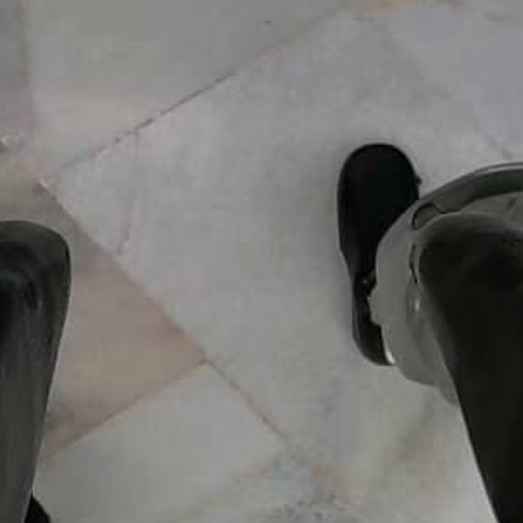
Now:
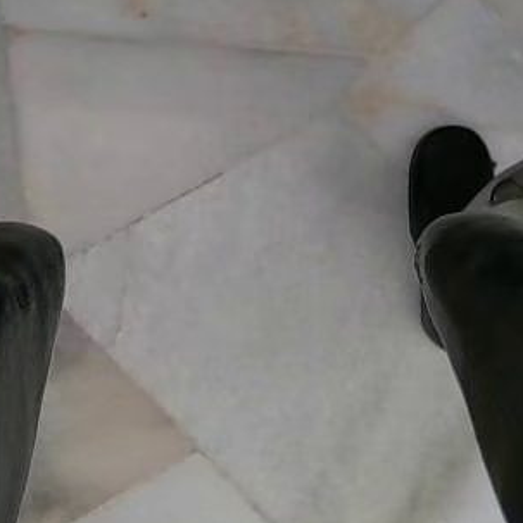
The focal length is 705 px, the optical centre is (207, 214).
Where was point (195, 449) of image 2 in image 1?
[204, 360]
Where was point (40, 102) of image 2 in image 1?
[49, 3]
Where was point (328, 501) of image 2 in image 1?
[342, 411]
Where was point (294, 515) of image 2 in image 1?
[306, 426]
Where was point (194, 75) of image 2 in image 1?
out of view
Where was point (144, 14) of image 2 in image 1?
out of view
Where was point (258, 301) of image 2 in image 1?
[269, 203]
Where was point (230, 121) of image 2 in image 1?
[242, 18]
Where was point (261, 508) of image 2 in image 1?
[272, 420]
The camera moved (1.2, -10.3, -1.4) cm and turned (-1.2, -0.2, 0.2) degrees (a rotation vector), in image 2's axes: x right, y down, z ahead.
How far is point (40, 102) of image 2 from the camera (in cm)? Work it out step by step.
Same point in image 1: (49, 3)
Lens distortion: small
Corrected for the turn = (49, 3) rotated by (1.2, 0.2, -0.2) degrees = (50, -12)
Parallax in y = -12 - 102 = -114 px
Pixels from centre = -12 - 214 = -226 px
Depth = (focal length · move down - pixels from centre · move ahead) / parallax = (705 · (-10.3) - (-226) · (-1.4)) / (-114) = (-7261.5 - 316.4) / (-114) = -7577.9 / (-114) = 66.5 cm
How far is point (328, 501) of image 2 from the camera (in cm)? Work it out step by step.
Same point in image 1: (342, 411)
Lens distortion: small
Corrected for the turn = (342, 411) rotated by (1.2, 0.2, -0.2) degrees = (344, 395)
Parallax in y = 395 - 501 = -106 px
Pixels from centre = 395 - 214 = 181 px
Depth = (focal length · move down - pixels from centre · move ahead) / parallax = (705 · (-10.3) - 181 · (-1.4)) / (-106) = (-7261.5 - (-253.4)) / (-106) = -7008.1 / (-106) = 66.1 cm
